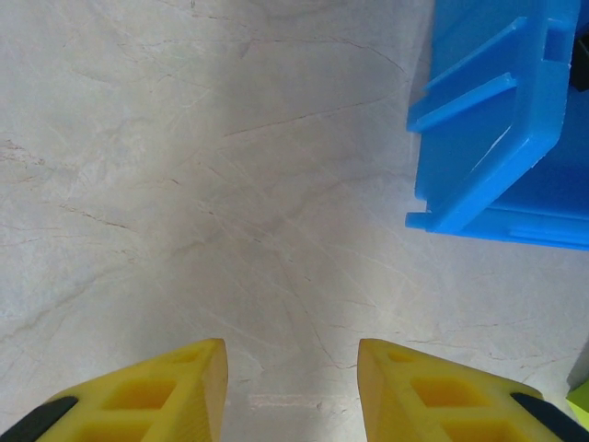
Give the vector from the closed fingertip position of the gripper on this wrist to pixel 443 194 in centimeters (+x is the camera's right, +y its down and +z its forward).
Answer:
(7.7, -4.9, 8.9)

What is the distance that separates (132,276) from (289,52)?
0.537 feet

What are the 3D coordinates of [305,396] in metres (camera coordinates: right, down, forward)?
(0.010, 0.111, 0.228)

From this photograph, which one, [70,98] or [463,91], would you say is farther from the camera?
[70,98]

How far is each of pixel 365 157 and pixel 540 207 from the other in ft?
0.396

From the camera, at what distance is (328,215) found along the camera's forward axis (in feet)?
0.734

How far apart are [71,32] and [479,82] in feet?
0.709

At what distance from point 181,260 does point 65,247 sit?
67mm

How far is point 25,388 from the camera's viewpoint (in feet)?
0.697

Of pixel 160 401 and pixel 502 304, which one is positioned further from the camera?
pixel 502 304

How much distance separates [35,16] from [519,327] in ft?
1.159

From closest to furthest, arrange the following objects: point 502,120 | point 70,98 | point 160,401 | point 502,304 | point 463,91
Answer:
point 160,401, point 502,120, point 463,91, point 70,98, point 502,304

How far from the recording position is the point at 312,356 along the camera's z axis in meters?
0.228

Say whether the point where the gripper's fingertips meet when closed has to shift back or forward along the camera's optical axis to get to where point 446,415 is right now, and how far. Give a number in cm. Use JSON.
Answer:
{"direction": "back", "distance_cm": 3.5}

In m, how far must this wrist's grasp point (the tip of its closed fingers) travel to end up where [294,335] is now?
0.138

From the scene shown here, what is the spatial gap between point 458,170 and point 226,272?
0.139m

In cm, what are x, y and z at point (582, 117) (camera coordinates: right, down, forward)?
(19.1, -6.8, 23.3)

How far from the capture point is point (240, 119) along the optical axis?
21.6 cm

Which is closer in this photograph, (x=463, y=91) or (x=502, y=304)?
(x=463, y=91)

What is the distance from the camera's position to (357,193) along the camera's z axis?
0.225 meters

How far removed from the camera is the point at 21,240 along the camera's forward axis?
208mm

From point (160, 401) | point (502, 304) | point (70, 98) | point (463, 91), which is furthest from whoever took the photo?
point (502, 304)

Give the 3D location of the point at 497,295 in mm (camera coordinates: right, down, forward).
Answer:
(138, 48, 237)

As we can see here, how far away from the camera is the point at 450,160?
179 millimetres

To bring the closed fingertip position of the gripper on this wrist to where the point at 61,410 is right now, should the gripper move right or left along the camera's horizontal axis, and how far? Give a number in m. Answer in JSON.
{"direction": "left", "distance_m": 0.039}

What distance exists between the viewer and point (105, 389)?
0.215 ft

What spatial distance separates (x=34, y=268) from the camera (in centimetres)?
20.9
